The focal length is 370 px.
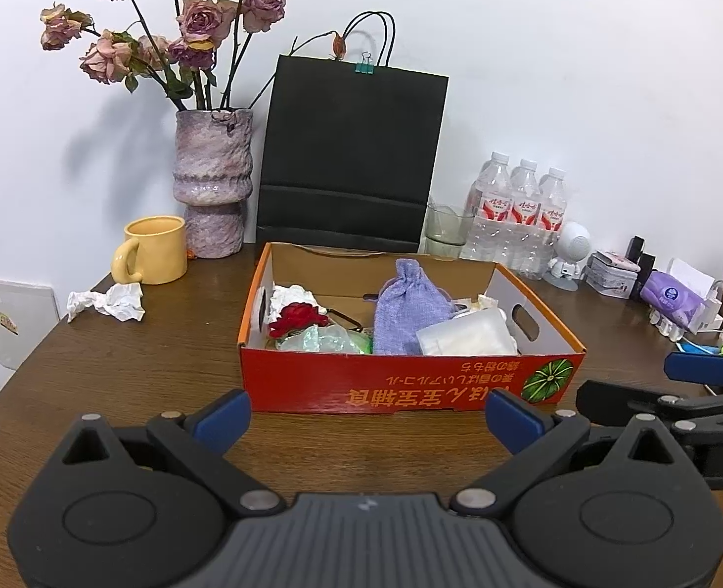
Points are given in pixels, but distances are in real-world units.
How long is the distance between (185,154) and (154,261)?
6.59 inches

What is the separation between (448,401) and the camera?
322 millimetres

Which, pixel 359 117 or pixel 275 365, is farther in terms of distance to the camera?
pixel 359 117

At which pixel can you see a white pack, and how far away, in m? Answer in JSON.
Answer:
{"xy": [470, 338], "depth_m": 0.333}

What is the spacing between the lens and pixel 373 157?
0.517 metres

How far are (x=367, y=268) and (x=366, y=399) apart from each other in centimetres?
22.9

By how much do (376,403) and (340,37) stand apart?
1.689 feet

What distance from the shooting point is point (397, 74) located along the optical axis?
0.468 metres

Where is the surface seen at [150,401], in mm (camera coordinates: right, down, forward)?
(-195, 97, 289)

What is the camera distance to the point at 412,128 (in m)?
0.496

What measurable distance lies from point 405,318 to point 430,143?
0.275m

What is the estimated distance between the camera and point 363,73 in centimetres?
47.0

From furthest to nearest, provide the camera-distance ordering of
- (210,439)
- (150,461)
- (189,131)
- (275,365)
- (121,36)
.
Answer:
(189,131) > (121,36) > (275,365) > (210,439) > (150,461)

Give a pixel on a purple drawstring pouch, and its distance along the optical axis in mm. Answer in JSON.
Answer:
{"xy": [406, 311], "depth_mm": 400}

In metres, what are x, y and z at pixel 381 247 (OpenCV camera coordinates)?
(0.031, -0.073, 0.576)

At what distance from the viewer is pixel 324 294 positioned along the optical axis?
1.663ft

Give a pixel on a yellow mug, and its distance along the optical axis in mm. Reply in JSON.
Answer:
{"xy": [154, 252], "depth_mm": 452}

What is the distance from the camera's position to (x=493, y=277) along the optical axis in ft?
1.718

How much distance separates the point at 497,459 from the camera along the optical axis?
28.3 centimetres

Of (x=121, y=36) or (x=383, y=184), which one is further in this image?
(x=383, y=184)

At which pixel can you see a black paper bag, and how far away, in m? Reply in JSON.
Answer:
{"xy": [351, 153], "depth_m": 0.515}

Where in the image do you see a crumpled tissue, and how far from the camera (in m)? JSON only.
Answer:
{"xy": [109, 301], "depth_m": 0.392}

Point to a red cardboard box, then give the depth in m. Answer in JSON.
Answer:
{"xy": [411, 385], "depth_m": 0.304}
